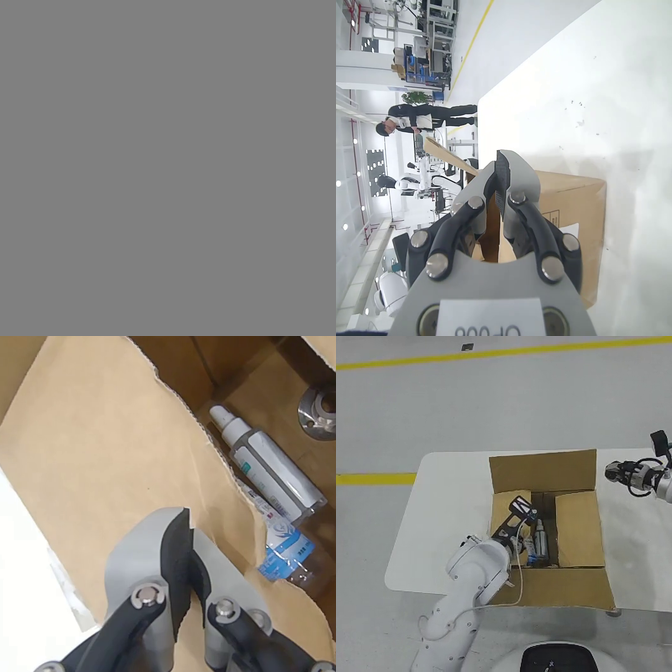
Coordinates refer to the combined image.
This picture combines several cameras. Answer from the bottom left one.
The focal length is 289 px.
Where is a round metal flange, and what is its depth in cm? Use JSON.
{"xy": [323, 414], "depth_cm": 26.7}
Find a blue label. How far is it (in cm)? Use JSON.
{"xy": [287, 555], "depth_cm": 22.6}
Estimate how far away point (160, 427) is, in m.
0.148
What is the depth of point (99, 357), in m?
0.155
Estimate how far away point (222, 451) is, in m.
0.299
